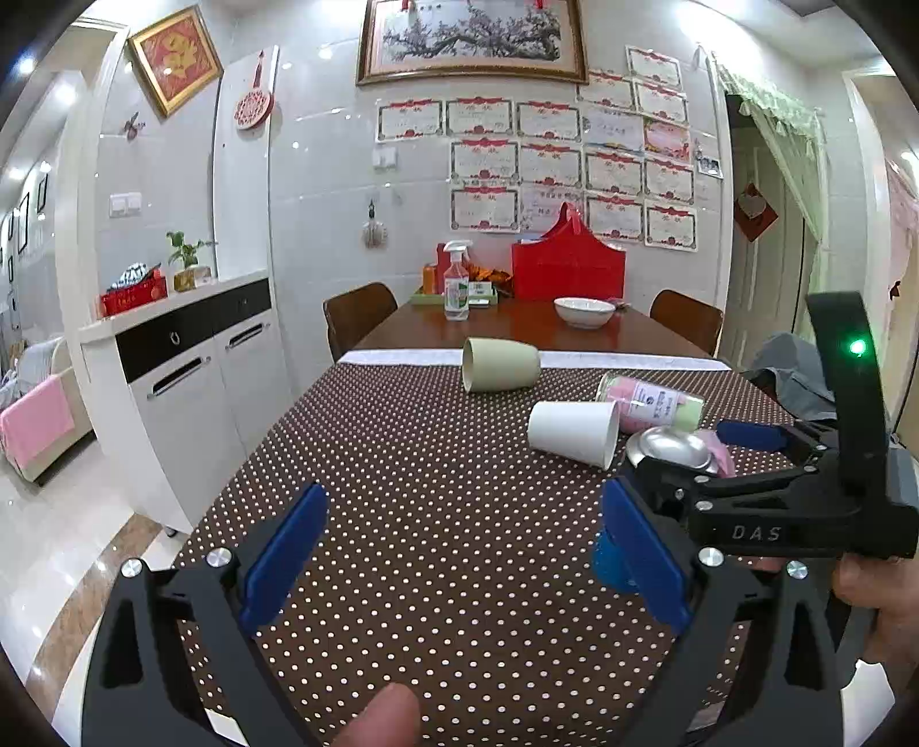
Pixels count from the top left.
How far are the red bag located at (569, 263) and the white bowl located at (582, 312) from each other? 40.7cm
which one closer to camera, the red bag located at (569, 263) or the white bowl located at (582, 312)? the white bowl
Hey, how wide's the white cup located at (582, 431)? 5.9cm
